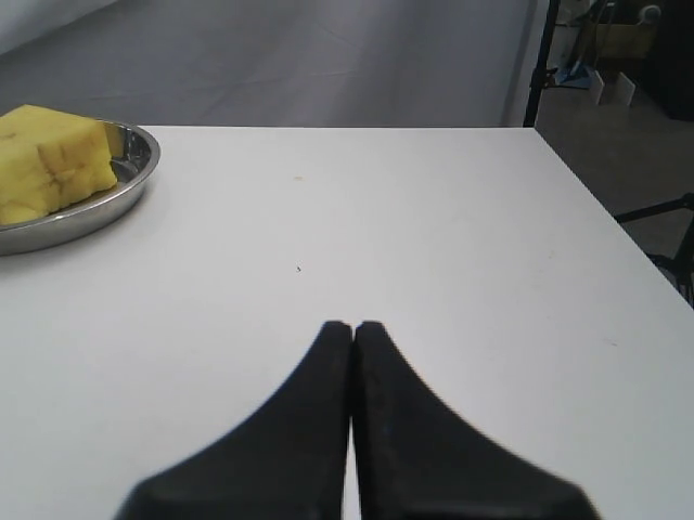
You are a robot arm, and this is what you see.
Estimate the straight-line distance from the gripper tips to the sponge at (49, 161). In inches, please. Round it. Write numbers in words.
Seventeen inches

Estimate the straight-line distance from the gripper tips to the plate at (120, 194). In inches, please. Round it. Write numbers in words.
Fifteen inches

